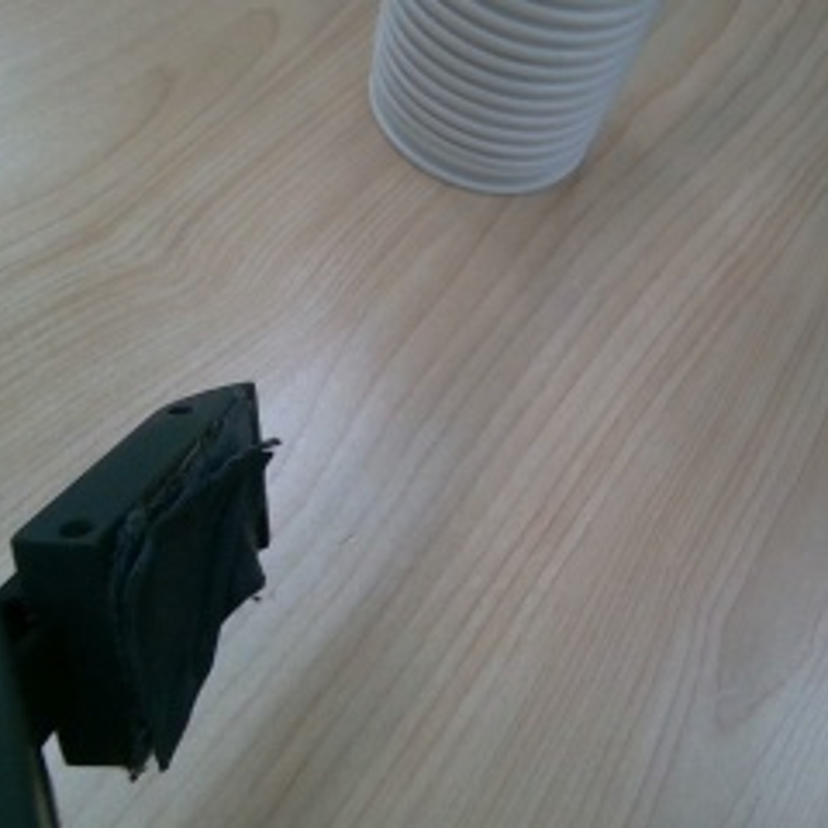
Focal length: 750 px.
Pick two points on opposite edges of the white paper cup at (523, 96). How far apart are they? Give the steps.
True size ≈ 7.1 cm
Edges: (370, 96), (612, 96)
Apparent size = 612 - 370 = 242 px
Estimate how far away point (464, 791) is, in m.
0.153
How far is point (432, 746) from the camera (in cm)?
15.5
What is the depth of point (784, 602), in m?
0.189
